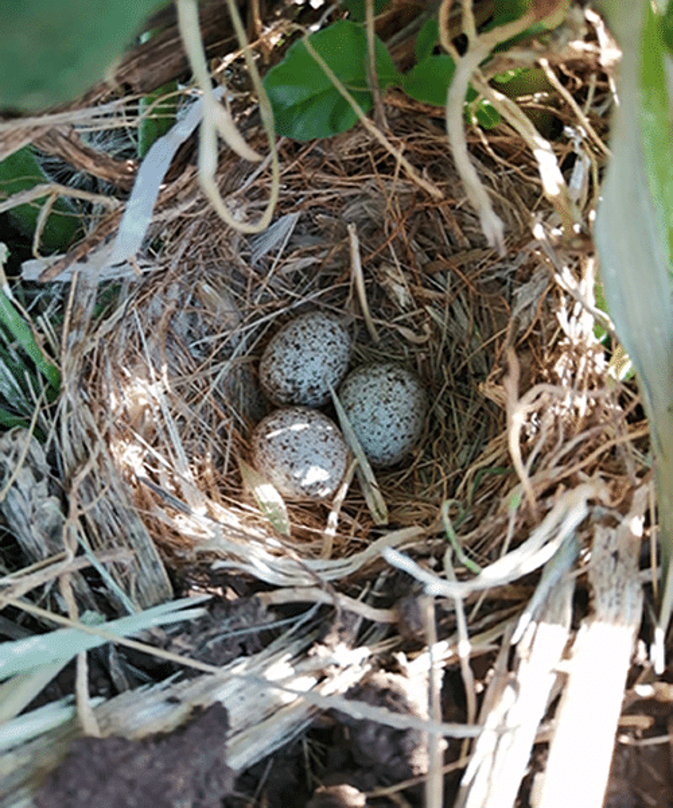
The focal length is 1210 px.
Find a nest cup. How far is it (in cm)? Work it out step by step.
Position in the image: (281, 280)
Opposite edges: (120, 470), (536, 191)
Size in pixels = √((536 - 120)² + (470 - 191)²) = 501 px
Actual size ≈ 9.2 cm
Distance = focal length · actual size / size in pixels = 1210 · 9.2 / 501 = 22.2 cm
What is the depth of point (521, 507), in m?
0.184
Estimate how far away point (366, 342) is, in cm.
24.7
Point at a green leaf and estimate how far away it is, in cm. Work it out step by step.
Position in the image: (316, 90)
Opposite edges: (276, 123), (378, 39)
Size in pixels = √((378 - 276)² + (123 - 39)²) = 132 px
Actual size ≈ 2.0 cm
Distance = focal length · actual size / size in pixels = 1210 · 2.0 / 132 = 18.3 cm
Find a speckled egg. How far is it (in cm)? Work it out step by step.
Position in the image: (384, 410)
Opposite edges: (374, 364), (396, 462)
Size in pixels = √((396 - 374)² + (462 - 364)²) = 100 px
Actual size ≈ 1.9 cm
Distance = focal length · actual size / size in pixels = 1210 · 1.9 / 100 = 23.0 cm
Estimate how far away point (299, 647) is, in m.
0.181
